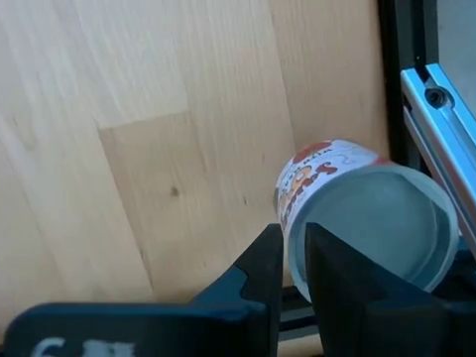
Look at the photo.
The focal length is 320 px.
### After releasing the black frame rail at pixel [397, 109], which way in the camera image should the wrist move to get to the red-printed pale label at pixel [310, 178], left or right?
left

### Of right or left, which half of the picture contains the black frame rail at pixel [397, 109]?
right

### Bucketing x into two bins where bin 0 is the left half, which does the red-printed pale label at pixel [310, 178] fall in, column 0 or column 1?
column 1

